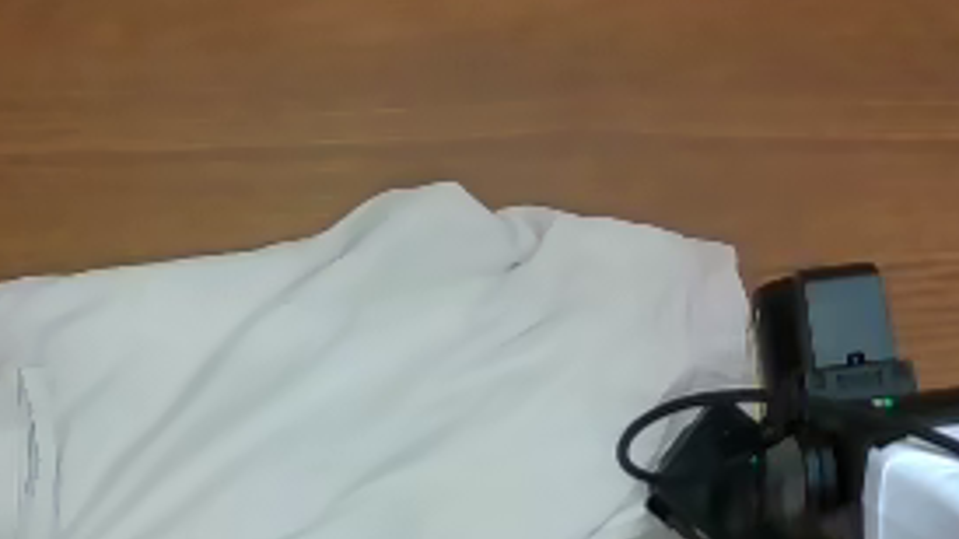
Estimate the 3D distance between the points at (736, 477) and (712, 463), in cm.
3.1
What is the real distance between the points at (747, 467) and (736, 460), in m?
0.023
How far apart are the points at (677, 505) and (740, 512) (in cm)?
3.7
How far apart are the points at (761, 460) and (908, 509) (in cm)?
16.9
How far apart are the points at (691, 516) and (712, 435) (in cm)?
4.5
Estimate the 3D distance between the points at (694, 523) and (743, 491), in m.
0.042
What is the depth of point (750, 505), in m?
0.795
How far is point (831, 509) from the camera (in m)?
0.683
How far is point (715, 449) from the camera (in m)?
0.843
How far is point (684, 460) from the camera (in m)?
0.839
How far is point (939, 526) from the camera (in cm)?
60.5
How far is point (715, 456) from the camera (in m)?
0.842
